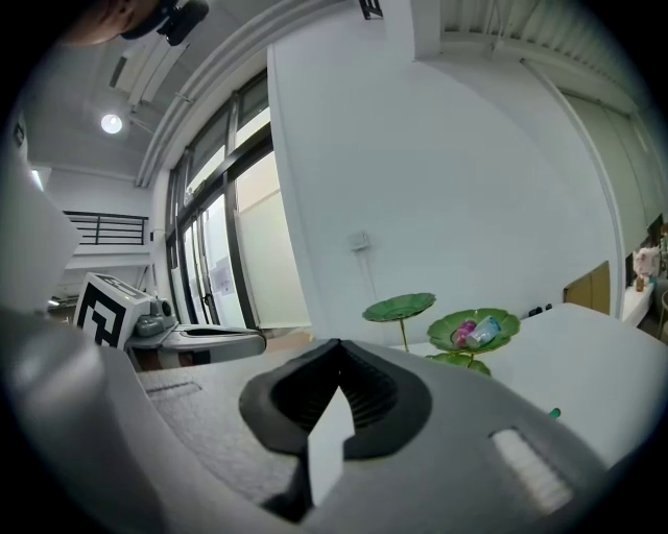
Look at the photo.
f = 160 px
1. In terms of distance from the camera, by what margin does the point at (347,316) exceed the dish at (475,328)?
54.8 centimeters.
